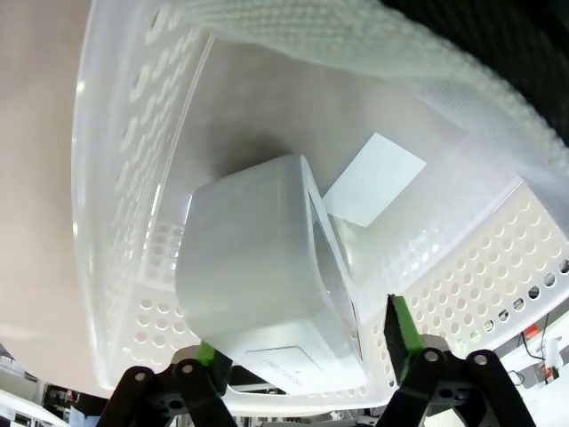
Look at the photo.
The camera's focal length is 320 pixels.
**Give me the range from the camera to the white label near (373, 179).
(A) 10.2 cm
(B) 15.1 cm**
(B) 15.1 cm

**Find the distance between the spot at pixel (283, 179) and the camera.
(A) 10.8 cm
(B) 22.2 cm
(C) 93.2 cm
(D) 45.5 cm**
(A) 10.8 cm

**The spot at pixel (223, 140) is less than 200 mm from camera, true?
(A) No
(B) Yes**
(B) Yes

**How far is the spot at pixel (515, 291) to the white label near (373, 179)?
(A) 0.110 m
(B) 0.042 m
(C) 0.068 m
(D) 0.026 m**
(A) 0.110 m

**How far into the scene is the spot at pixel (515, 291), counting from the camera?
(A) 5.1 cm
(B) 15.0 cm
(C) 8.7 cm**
(B) 15.0 cm

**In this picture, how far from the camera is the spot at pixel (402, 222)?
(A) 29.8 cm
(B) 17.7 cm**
(B) 17.7 cm

